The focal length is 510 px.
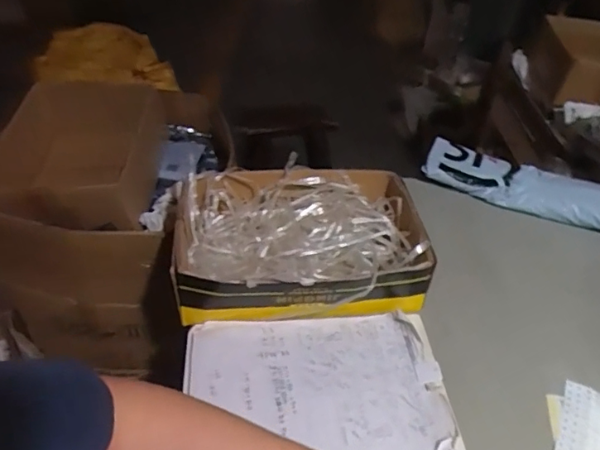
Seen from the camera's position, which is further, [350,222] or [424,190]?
[424,190]

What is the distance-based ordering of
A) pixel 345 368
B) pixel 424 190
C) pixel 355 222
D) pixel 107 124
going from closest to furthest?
pixel 345 368 → pixel 355 222 → pixel 424 190 → pixel 107 124

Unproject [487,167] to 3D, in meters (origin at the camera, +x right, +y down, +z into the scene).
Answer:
(0.379, -0.116, 1.004)

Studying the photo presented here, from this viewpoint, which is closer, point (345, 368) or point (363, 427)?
point (363, 427)

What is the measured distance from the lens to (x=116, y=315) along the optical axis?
93.0cm

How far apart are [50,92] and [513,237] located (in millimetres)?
966

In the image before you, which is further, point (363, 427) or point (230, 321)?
point (230, 321)

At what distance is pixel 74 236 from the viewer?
2.753 feet

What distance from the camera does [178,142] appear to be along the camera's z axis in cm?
115.4

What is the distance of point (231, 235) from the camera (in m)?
0.785

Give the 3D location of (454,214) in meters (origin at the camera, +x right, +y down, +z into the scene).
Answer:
(0.300, -0.020, 0.966)

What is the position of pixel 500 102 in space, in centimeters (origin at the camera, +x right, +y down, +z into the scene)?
(58.7, -35.8, 145.3)

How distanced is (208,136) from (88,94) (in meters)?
0.263

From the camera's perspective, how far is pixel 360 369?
2.166 feet

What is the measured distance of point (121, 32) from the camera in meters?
1.755

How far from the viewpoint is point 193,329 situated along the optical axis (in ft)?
2.314

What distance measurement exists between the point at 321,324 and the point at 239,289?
0.447 ft

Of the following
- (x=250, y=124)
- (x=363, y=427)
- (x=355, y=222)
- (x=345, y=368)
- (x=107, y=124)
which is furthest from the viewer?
(x=250, y=124)

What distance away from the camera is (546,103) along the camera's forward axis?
1277 millimetres

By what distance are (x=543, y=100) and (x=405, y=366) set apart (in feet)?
3.120

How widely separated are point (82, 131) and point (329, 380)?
79.0 cm

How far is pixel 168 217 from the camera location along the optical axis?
0.913 m

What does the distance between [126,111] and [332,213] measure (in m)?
0.598
